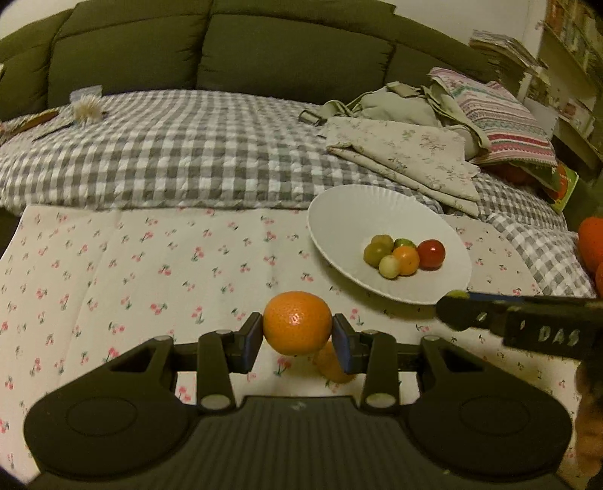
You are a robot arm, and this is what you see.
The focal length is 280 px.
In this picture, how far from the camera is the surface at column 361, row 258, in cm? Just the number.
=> 32.5
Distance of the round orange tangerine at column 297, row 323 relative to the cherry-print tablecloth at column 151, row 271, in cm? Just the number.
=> 20.0
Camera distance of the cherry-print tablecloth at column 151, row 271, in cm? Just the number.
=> 26.5
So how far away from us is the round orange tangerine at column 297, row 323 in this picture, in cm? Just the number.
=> 13.6
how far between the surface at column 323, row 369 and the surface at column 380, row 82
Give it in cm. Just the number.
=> 84.0
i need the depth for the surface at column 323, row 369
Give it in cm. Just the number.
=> 21.3
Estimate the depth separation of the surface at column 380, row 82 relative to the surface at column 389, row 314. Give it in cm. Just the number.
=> 44.9
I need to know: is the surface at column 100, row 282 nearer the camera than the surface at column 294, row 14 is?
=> yep
